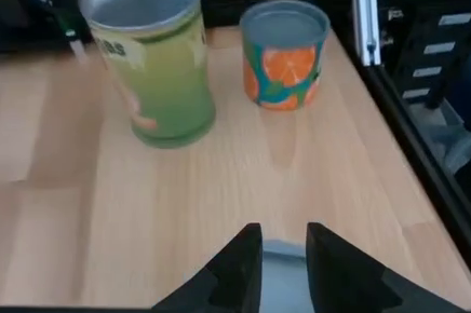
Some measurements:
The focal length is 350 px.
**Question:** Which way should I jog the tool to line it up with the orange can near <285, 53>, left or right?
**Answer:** right

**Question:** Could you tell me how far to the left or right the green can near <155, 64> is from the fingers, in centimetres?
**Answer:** left by 6.5

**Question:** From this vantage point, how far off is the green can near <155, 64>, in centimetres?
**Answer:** 20.1

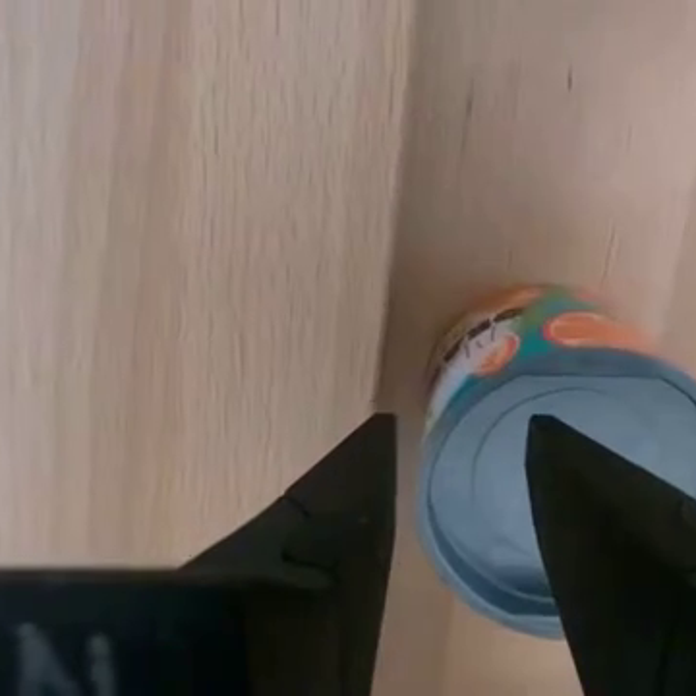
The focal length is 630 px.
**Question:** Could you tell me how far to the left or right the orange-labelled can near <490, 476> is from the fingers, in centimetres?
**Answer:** right by 0.6

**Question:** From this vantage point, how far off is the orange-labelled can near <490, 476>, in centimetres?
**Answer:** 12.5

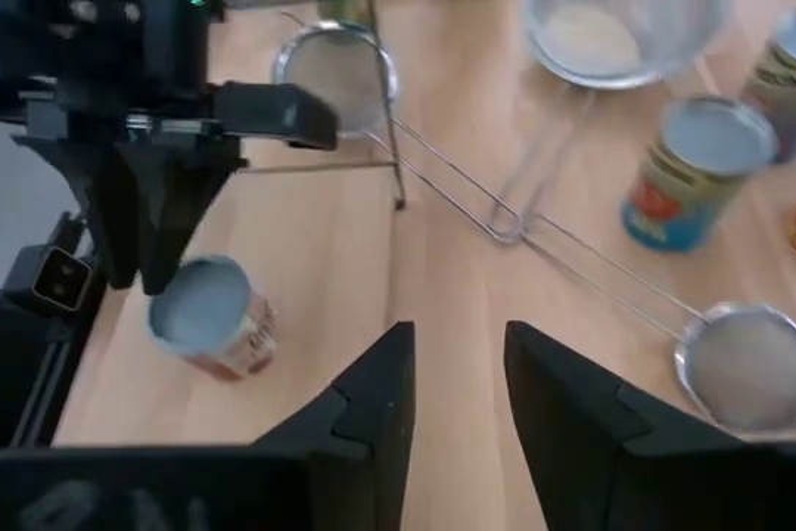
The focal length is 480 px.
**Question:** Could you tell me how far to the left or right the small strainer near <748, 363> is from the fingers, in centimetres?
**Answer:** right by 19.4

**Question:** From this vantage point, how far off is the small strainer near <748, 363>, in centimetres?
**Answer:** 29.8

